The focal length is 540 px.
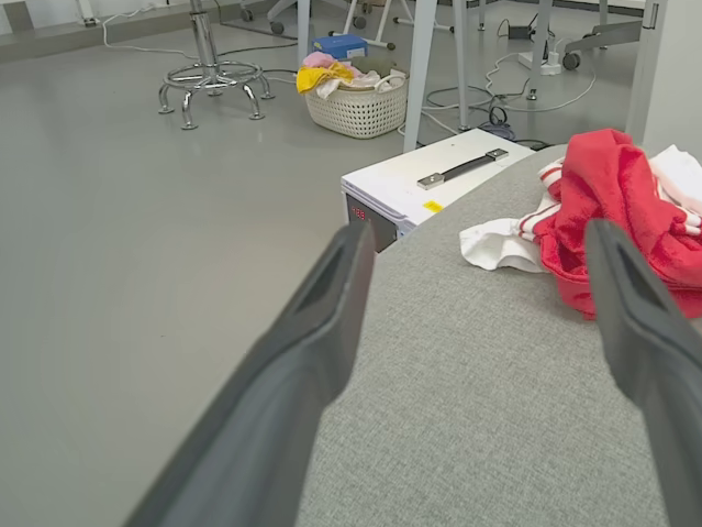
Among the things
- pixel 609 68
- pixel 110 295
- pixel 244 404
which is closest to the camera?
pixel 244 404

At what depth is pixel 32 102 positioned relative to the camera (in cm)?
211.3

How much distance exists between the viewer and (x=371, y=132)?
1456 millimetres

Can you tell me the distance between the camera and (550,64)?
1.921 meters

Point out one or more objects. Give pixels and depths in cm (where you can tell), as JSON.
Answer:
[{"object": "stool", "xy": [193, 23]}, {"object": "garment", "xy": [688, 237]}, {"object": "laundry basket", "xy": [357, 101], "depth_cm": 138.9}]

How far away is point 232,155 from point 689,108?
3.911 feet

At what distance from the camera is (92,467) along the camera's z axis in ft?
2.593

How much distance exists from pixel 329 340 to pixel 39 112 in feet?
7.477

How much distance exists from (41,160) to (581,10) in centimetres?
263.8

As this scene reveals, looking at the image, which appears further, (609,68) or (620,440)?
(609,68)

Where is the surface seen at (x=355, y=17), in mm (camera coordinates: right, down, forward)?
(14, -1254, 2646)

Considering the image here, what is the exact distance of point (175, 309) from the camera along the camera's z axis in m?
1.028

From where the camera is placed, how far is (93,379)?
92.2 cm

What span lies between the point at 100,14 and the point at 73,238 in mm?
1848

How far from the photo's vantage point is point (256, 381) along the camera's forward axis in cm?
7.5

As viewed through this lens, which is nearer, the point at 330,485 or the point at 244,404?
the point at 244,404

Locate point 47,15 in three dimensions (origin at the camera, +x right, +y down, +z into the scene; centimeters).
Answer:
(-135.3, -111.7, 254.0)

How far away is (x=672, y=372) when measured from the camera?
2.63 inches
